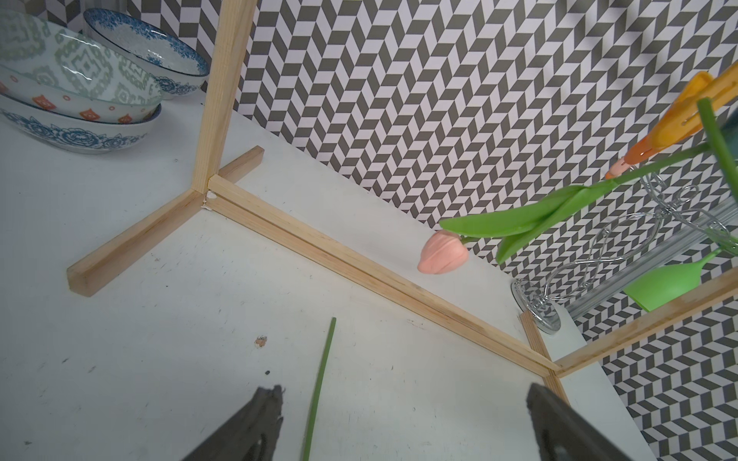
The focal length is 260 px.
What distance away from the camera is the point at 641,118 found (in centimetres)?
48.6

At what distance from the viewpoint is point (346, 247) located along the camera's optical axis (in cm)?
33.2

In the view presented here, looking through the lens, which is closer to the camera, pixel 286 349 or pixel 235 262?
pixel 286 349

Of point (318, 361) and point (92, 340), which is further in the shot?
point (318, 361)

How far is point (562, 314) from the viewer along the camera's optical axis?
735 mm

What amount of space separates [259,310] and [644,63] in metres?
0.685

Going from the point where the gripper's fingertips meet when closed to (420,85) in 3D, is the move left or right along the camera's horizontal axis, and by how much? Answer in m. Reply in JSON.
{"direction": "right", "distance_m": 0.054}

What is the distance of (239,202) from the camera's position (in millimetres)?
295

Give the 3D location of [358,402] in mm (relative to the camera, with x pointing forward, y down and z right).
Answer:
(261, 147, -32)

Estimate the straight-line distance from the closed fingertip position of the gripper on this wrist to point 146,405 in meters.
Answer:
0.195

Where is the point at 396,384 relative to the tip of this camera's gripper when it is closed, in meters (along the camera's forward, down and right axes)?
(0.205, 0.099, 0.006)

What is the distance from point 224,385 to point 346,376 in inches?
4.35

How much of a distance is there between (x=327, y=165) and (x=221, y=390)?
432 millimetres

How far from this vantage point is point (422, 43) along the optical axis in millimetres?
424

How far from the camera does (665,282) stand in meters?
0.476

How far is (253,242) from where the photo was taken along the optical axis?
1.027 feet

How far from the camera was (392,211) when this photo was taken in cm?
56.7

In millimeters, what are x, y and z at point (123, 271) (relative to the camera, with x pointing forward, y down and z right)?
(219, 19, -228)

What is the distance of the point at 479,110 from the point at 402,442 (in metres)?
0.504

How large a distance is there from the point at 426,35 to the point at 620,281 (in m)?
0.763

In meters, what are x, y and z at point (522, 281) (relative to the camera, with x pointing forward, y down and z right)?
(0.681, 0.083, 0.345)

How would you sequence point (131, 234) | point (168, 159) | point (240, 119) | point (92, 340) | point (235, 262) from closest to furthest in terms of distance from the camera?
1. point (92, 340)
2. point (131, 234)
3. point (235, 262)
4. point (168, 159)
5. point (240, 119)

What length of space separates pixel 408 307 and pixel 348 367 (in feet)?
0.442

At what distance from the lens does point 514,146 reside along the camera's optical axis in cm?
52.1

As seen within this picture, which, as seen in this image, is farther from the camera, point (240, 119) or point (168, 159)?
point (240, 119)

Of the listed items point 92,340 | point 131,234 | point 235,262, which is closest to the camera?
point 92,340

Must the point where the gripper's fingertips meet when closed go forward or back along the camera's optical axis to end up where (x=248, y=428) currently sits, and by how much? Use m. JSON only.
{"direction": "back", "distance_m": 0.023}
